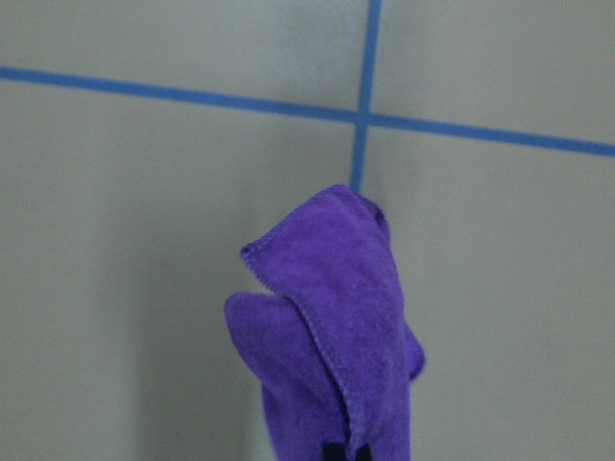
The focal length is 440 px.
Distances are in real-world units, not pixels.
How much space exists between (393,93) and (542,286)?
7.67 inches

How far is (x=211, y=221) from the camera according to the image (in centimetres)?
35.0

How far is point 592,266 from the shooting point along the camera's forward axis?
35.6cm

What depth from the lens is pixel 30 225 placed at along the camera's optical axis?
34.7 centimetres

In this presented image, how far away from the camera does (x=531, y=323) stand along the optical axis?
35.4 cm

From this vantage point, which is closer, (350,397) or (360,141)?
(350,397)

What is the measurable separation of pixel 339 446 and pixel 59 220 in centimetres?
29.9

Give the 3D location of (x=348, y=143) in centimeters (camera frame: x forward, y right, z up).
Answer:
(35.4, 3.2, 6.8)

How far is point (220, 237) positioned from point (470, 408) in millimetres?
239

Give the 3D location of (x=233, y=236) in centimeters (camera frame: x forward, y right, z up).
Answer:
(35.0, -5.9, -0.6)

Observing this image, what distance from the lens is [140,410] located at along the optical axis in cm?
34.6

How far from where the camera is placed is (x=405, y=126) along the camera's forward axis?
35.5 cm

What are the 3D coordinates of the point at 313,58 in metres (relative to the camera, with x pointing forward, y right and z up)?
(0.355, 0.004, 0.137)

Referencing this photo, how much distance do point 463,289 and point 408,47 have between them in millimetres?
199

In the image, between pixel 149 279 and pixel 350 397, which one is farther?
pixel 149 279

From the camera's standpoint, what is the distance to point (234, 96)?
35.3 centimetres

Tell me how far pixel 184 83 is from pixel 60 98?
0.325ft

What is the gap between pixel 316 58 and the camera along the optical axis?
0.355m

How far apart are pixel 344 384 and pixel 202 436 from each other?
24.1cm

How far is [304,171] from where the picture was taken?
353mm

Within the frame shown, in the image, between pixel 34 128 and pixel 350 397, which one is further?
pixel 34 128
